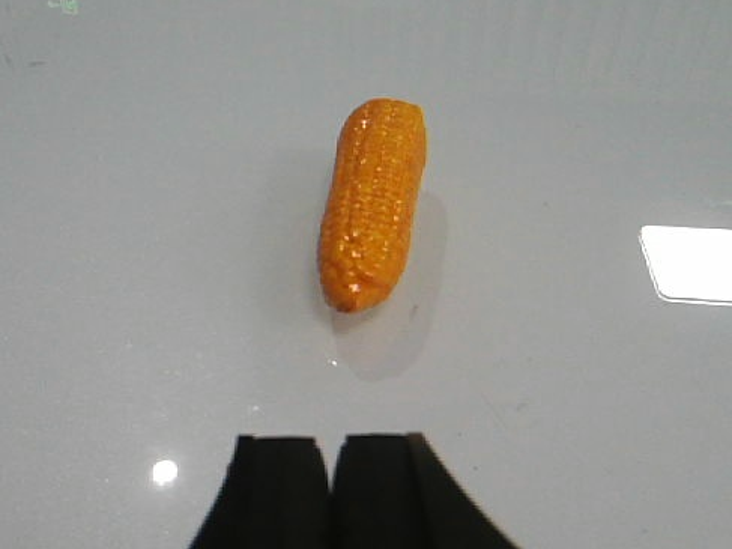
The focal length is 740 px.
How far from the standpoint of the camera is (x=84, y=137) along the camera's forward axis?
0.415 metres

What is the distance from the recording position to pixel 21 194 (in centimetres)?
37.1

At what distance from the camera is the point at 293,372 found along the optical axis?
29.1 centimetres

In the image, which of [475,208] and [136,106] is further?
[136,106]

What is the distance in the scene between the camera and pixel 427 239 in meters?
0.358

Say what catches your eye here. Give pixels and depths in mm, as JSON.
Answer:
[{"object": "corn", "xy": [373, 202], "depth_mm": 313}]

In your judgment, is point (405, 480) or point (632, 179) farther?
point (632, 179)

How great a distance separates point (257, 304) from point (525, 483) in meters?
0.133

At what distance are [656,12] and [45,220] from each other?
1.514 ft

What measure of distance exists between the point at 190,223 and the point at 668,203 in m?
0.241

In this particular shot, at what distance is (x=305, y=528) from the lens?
0.088m

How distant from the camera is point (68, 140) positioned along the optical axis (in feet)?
1.354

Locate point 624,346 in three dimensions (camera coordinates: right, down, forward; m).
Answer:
(0.105, 0.030, 0.311)

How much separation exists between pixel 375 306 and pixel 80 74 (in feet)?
0.917

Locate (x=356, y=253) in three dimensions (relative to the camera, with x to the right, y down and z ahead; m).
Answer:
(-0.004, -0.008, 0.297)

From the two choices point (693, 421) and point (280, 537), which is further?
point (693, 421)

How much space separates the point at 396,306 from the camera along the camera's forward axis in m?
0.323

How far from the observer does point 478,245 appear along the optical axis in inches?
14.05
